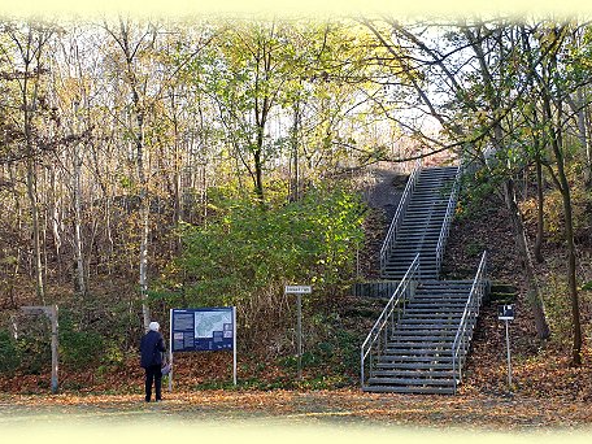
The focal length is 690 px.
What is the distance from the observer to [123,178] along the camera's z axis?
62.3ft

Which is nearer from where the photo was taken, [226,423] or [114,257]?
[226,423]

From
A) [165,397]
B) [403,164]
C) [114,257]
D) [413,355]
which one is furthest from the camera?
[403,164]

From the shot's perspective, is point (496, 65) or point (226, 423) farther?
point (496, 65)

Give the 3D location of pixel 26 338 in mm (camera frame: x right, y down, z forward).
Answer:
(-7490, 3238, 19627)

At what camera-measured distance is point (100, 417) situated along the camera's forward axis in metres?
10.2

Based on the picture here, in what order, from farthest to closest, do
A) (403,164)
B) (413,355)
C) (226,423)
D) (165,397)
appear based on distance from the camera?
(403,164) > (413,355) > (165,397) > (226,423)

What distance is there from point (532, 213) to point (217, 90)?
1084cm

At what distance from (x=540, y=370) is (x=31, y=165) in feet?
45.6

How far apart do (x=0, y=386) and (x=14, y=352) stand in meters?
1.13

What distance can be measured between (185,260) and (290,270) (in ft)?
8.85

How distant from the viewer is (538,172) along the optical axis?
1628cm

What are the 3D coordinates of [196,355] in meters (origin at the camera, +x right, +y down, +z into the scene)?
(-2.60, 3.50, 18.32)

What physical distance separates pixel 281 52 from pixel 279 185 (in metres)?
4.09

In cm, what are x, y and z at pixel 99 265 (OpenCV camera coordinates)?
(-700, 155, 2502)

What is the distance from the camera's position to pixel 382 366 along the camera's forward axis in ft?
49.3

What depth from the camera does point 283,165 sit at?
2743 cm

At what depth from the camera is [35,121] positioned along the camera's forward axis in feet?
72.8

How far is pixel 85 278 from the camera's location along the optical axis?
79.0 feet

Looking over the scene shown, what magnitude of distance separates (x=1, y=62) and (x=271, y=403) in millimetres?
10761

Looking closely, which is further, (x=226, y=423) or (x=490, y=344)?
(x=490, y=344)

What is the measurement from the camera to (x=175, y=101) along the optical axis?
25.5 meters

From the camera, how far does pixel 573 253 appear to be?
14.2 meters
